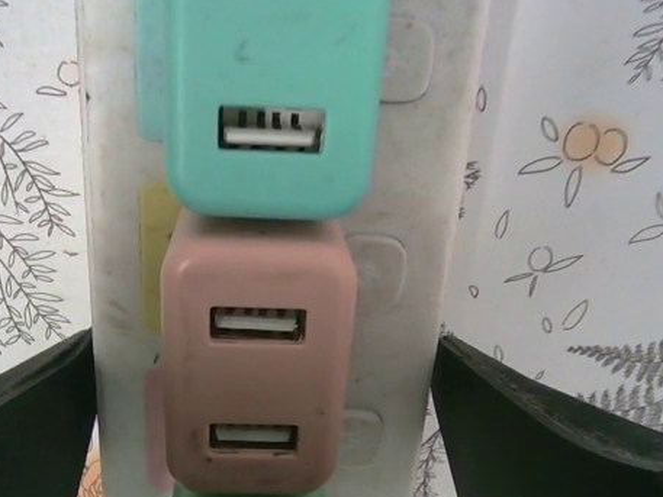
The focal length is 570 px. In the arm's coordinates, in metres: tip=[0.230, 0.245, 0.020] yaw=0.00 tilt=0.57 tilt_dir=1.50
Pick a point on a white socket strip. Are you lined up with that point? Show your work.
White socket strip: pixel (451, 189)
Where the gripper would land: (266, 346)
Gap right in the picture ≈ 0.037 m
Gap up in the picture ≈ 0.045 m
Picture right, in the arm's axes = (cos(yaw), sin(yaw)) = (cos(0.00), sin(0.00)) = (1.000, 0.000)
Picture up, in the arm's axes = (-sin(yaw), cos(yaw)) = (0.000, 1.000)
Move = gap right * picture right + gap up * picture up = 0.037 * (1.000, 0.000) + 0.045 * (0.000, 1.000) = (0.037, 0.045) m
Target = tip + move = (0.230, 0.245) + (0.037, 0.045) = (0.267, 0.290) m
Distance to move = sqrt(0.037^2 + 0.045^2) = 0.058 m
Lined up (within 0.02 m)? 0.058 >= 0.02, so no
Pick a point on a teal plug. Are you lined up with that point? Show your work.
Teal plug: pixel (267, 58)
Where the gripper would land: (266, 346)
Gap right in the picture ≈ -0.002 m
Gap up in the picture ≈ 0.067 m
Picture right, in the arm's axes = (cos(yaw), sin(yaw)) = (cos(0.00), sin(0.00)) = (1.000, 0.000)
Picture up, in the arm's axes = (-sin(yaw), cos(yaw)) = (0.000, 1.000)
Move = gap right * picture right + gap up * picture up = -0.002 * (1.000, 0.000) + 0.067 * (0.000, 1.000) = (-0.002, 0.067) m
Target = tip + move = (0.230, 0.245) + (-0.002, 0.067) = (0.228, 0.312) m
Distance to move = sqrt((-0.002)^2 + 0.067^2) = 0.067 m
Lined up (within 0.02 m)? 0.067 >= 0.02, so no
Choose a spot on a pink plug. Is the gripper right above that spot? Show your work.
Pink plug: pixel (258, 370)
Where the gripper would land: (266, 346)
Gap right in the picture ≈ -0.003 m
Gap up in the picture ≈ 0.028 m (as if seen from straight overhead; perspective puts the point's pixel below the landing spot)
Picture right, in the arm's axes = (cos(yaw), sin(yaw)) = (cos(0.00), sin(0.00)) = (1.000, 0.000)
Picture up, in the arm's axes = (-sin(yaw), cos(yaw)) = (0.000, 1.000)
Move = gap right * picture right + gap up * picture up = -0.003 * (1.000, 0.000) + 0.028 * (0.000, 1.000) = (-0.003, 0.028) m
Target = tip + move = (0.230, 0.245) + (-0.003, 0.028) = (0.227, 0.273) m
Distance to move = sqrt((-0.003)^2 + 0.028^2) = 0.028 m
Lined up (within 0.02 m)? 0.028 >= 0.02, so no
